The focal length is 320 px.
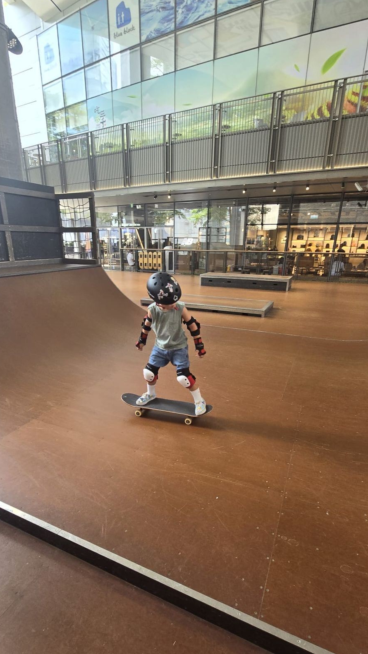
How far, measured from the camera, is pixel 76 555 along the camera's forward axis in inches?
63.0

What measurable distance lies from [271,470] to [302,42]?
15743mm

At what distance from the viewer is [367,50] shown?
11.8 m

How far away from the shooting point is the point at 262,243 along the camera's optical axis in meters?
15.3

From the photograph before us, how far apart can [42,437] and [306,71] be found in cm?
1542

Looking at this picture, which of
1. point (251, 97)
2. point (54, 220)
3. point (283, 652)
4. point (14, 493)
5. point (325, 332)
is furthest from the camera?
point (251, 97)

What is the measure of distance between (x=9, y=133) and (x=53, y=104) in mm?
14979

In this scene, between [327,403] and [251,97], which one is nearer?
[327,403]

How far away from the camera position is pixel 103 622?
50.4 inches

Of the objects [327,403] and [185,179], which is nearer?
[327,403]

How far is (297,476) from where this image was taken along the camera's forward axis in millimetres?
2170

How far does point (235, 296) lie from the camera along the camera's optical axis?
9814 mm

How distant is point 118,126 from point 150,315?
1547 centimetres

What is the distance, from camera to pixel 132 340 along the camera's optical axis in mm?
5191

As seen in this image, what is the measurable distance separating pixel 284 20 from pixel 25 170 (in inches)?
566

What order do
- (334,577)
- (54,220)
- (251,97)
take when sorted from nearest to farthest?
(334,577) → (54,220) → (251,97)

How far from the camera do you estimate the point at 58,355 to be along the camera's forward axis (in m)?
4.19

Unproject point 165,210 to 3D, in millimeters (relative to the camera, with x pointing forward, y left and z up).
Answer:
(17069, 977, 6001)

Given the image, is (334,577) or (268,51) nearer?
(334,577)

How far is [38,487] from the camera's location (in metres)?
2.01

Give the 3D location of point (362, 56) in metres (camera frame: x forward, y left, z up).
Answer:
(11.90, -6.18, 9.30)

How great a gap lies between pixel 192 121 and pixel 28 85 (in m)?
13.2

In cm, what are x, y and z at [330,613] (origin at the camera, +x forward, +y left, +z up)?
(130, -65, -127)
